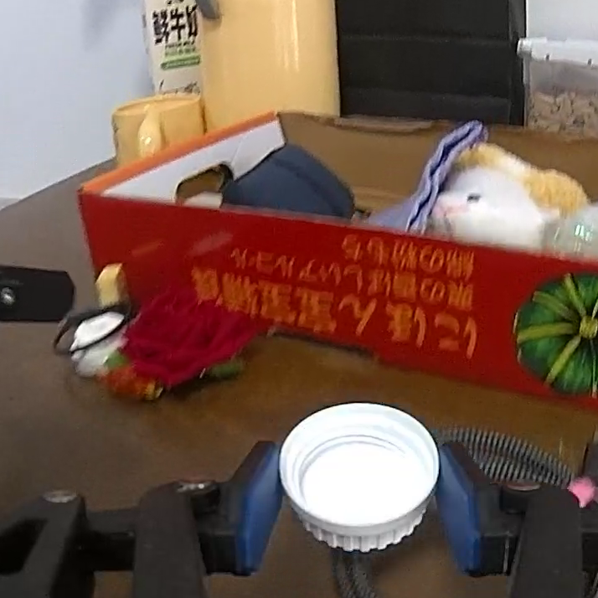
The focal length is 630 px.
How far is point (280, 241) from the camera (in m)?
0.286
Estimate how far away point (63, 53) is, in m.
0.936
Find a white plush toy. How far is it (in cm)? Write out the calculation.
Location: (495, 198)
Opposite edges: (445, 181), (554, 227)
Apparent span = sqrt((554 - 445)**2 + (227 - 181)**2) = 118 px
Real span ~ 6.3 cm
Distance from the camera = focal length * real span / apparent span = 630 * 6.3 / 118 = 33.6 cm
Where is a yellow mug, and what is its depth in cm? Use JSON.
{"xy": [156, 122], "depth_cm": 54.0}
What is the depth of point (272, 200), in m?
0.342
